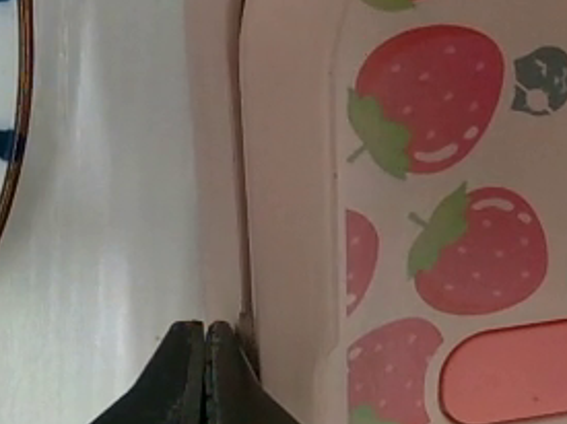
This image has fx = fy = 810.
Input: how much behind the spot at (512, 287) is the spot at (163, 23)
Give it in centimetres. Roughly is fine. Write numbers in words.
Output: two centimetres
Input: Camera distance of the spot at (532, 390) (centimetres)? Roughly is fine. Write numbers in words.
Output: fourteen centimetres
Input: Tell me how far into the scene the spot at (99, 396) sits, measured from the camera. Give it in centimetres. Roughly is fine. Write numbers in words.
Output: eighteen centimetres
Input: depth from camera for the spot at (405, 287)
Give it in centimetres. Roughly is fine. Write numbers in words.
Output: thirteen centimetres
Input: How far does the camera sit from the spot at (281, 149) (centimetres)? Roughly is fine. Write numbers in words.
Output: twelve centimetres
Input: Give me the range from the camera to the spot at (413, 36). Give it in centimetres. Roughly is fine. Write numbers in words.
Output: twelve centimetres
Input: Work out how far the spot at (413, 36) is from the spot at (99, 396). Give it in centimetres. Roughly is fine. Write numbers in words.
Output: eleven centimetres
